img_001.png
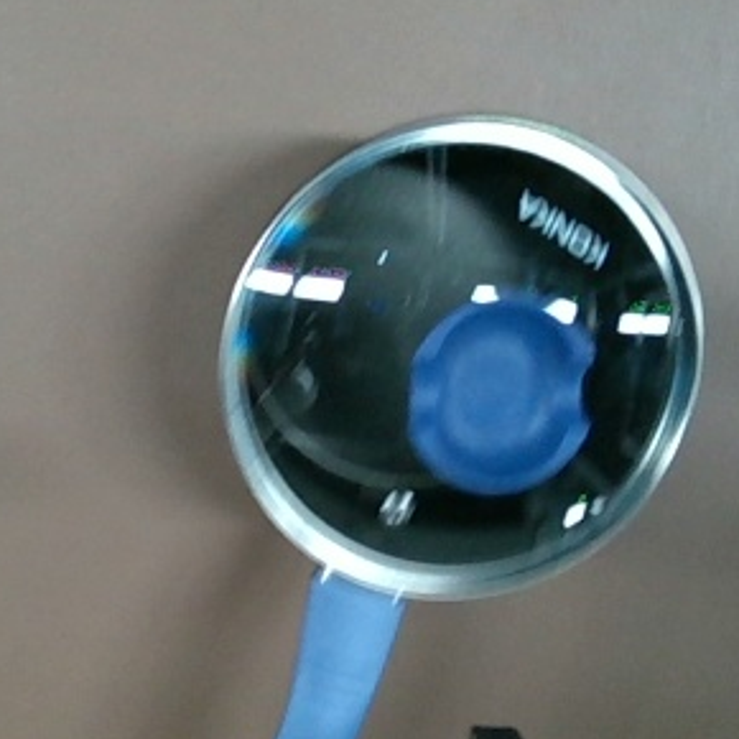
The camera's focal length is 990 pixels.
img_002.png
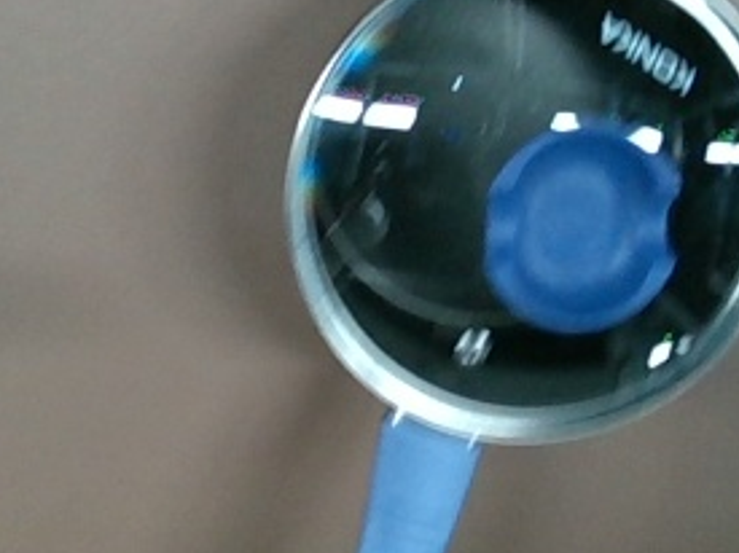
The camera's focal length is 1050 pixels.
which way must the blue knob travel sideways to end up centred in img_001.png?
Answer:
Left
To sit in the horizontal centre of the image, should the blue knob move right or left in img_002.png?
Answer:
Left
